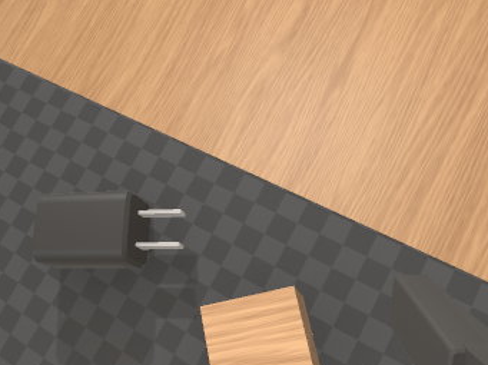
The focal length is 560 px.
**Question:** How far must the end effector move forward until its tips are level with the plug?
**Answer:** 97 mm

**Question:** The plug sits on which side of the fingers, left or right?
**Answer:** left

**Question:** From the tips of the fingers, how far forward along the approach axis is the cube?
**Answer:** 54 mm

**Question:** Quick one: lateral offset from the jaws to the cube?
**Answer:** right: 35 mm

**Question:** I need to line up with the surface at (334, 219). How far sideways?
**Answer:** right: 67 mm

